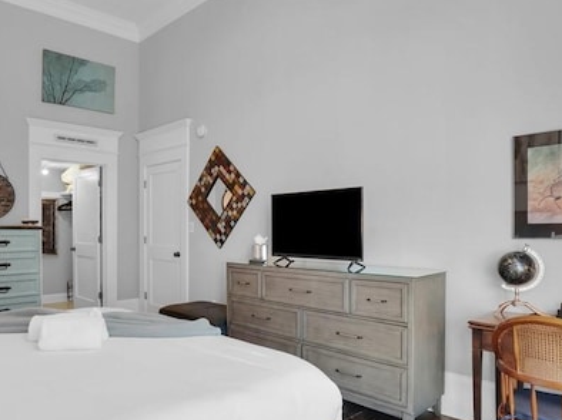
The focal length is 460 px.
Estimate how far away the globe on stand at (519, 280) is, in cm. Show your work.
Edges: (524, 246), (522, 311)
Actual size ~ 35.7 cm
Apparent size = sqrt((524 - 522)**2 + (311 - 246)**2) = 65 px
Distance = focal length * actual size / apparent size = 460 * 35.7 / 65 = 252.6 cm
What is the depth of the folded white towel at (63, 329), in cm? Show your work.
Edges: (28, 335), (107, 326)
Actual size ~ 33.8 cm
Apparent size = sqrt((107 - 28)**2 + (335 - 326)**2) = 80 px
Distance = focal length * actual size / apparent size = 460 * 33.8 / 80 = 194.3 cm
